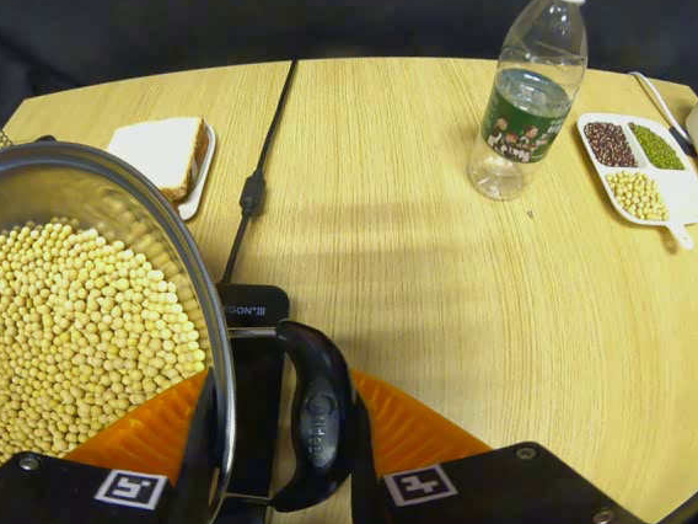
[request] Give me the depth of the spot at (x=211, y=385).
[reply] It's about 0.113 m away.
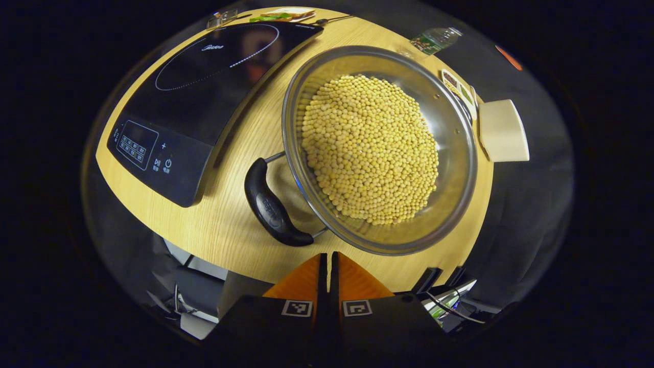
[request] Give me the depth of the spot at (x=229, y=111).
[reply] It's about 0.109 m away.
